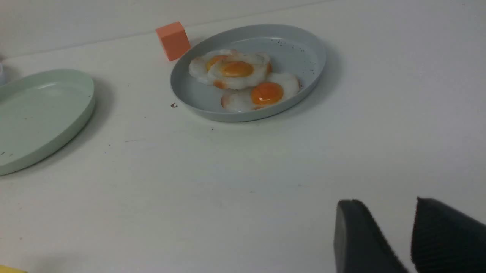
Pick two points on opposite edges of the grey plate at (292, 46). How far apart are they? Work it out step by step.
True size ≈ 18.5 cm
Edge pixels: (173, 92), (325, 54)
Size in the image = √((325 - 173)² + (92 - 54)²) = 157 px
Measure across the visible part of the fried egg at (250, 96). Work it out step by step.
True size ≈ 9.0 cm
Edge pixels: (222, 107), (298, 78)
Size in the image = √((298 - 222)² + (107 - 78)²) = 81 px
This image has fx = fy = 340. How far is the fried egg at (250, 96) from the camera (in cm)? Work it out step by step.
Depth = focal length × true size / size in the image = 340 × 9.0 / 81 = 37.8 cm
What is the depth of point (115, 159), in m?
0.36
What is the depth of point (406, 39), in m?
0.42
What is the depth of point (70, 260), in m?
0.28
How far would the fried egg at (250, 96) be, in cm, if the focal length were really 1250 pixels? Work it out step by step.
Depth = focal length × true size / size in the image = 1250 × 9.0 / 81 = 138.9 cm
